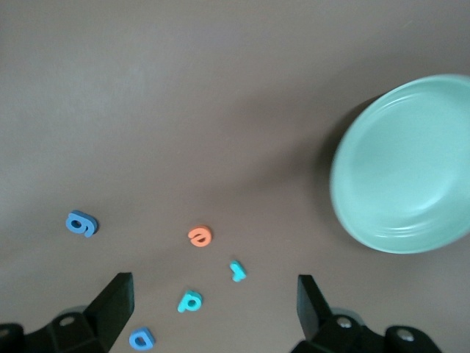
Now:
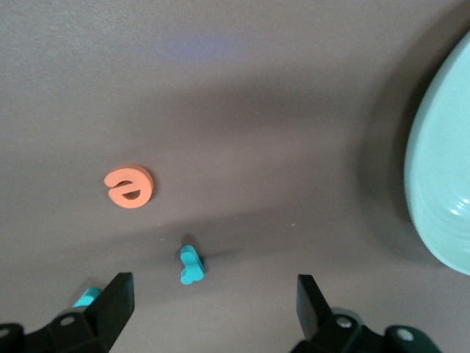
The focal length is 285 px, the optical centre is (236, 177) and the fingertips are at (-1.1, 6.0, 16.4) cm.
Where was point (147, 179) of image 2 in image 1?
[208, 231]
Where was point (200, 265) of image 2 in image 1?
[242, 270]
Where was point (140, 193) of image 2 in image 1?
[206, 239]
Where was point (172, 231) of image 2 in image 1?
[224, 254]
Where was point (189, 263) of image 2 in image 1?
[236, 270]
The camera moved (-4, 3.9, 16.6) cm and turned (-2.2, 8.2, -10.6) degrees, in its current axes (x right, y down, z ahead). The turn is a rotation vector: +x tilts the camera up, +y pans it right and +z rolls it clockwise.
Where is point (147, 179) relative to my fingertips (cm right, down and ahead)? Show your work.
In image 1: (208, 231)
Lens distortion: small
Without the rotation = (208, 231) rotated by (2.2, -8.2, 10.6) degrees = (158, 211)
Parallax in y = 211 - 179 = 32 px
Pixels from centre = 211 - 177 = 34 px
Depth = (focal length * move down - pixels from centre * move ahead) / parallax = (285 * 3.9 - 34 * 16.6) / 32 = (1111.5 - 564.4) / 32 = 547.1 / 32 = 17.1 cm
Right of the camera = (x - centre x) * depth / focal length = (147 - 236) * 17.1 / 285 = -5.3 cm
Down from the camera = (y - centre y) * depth / focal length = (179 - 177) * 17.1 / 285 = 0.1 cm
Offset = (right, down, depth) - fingertips = (-5.3, 0.1, 17.1) - (-1.1, 6.0, 16.4) = (-4.2, -5.9, 0.7) cm
Between the fingers? no
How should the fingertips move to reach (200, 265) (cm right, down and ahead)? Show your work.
In image 1: (242, 270)
Lens distortion: small
Without the rotation = (242, 270) rotated by (2.2, -8.2, 10.6) degrees = (185, 255)
Parallax in x = 185 - 200 = -15 px
Pixels from centre = 185 - 236 = -51 px
Depth = (focal length * move right - pixels from centre * move ahead) / parallax = (285 * (-4) - (-51) * 16.6) / (-15) = (-1140 - (-846.6)) / (-15) = -293.4 / (-15) = 19.6 cm
Right of the camera = (x - centre x) * depth / focal length = (200 - 236) * 19.6 / 285 = -2.5 cm
Down from the camera = (y - centre y) * depth / focal length = (265 - 177) * 19.6 / 285 = 6.1 cm
Offset = (right, down, depth) - fingertips = (-2.5, 6.1, 19.6) - (-1.1, 6.0, 16.4) = (-1.4, 0.1, 3.2) cm
Between the fingers? no
